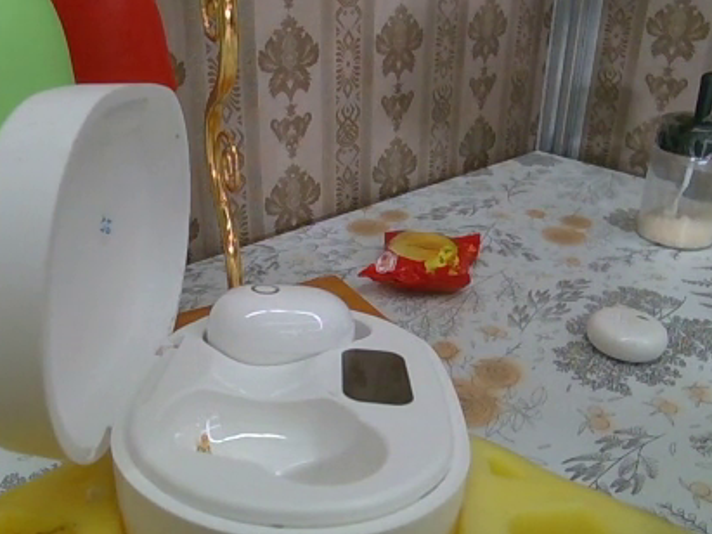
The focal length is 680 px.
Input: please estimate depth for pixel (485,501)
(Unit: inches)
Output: Pixel (485,501) sits about 2.8 inches away.
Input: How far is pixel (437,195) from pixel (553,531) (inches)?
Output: Just about 26.7 inches.
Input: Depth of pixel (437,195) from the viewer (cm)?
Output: About 73.9 centimeters.
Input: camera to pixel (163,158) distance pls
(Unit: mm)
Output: Close to 97 millimeters.
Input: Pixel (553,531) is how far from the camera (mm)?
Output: It's roughly 73 millimeters from the lens.
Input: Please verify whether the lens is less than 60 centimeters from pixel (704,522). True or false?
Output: true
